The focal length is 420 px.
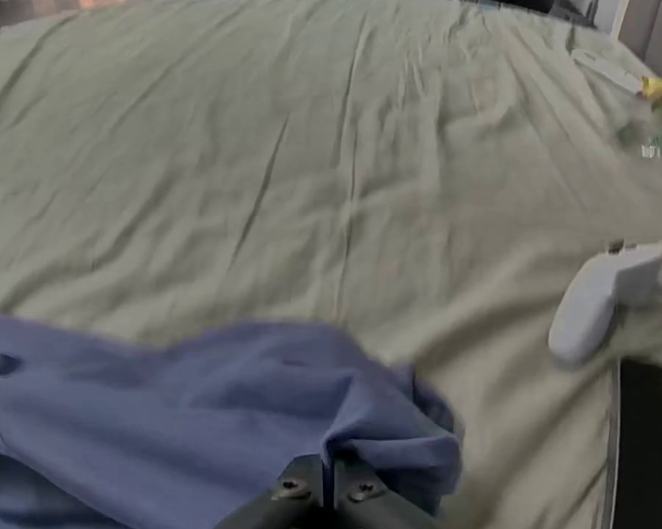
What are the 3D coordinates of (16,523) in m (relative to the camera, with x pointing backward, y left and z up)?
(-0.163, 0.182, -0.147)

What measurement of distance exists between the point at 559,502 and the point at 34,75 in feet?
2.959

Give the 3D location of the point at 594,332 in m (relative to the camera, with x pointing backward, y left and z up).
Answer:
(-0.245, -0.180, -0.044)

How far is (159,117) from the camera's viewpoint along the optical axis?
1.432 feet

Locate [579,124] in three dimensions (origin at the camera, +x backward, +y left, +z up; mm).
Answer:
(-450, -313, 180)

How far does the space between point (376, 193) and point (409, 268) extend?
8.4 cm

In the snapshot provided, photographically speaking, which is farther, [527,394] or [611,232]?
[611,232]

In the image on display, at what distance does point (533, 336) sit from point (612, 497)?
0.392ft

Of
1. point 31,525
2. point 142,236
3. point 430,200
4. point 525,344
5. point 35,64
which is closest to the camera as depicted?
point 31,525

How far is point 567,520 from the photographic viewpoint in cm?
17.8

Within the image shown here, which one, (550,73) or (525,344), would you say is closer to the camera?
(525,344)

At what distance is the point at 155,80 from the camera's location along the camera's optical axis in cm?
50.9

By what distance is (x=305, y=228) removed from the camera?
0.323 m

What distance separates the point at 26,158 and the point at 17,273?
0.639ft

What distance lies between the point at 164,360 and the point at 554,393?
24.4 centimetres

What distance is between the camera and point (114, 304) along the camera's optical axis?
27.2 cm

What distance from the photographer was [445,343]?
0.258m

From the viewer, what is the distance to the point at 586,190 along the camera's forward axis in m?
0.367

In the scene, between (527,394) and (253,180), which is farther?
(253,180)

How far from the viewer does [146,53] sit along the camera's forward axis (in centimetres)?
58.4

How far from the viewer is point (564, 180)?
1.228 ft

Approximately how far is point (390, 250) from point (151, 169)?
0.785 feet

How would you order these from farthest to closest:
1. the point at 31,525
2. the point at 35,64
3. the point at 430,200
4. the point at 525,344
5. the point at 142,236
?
the point at 35,64, the point at 430,200, the point at 142,236, the point at 525,344, the point at 31,525
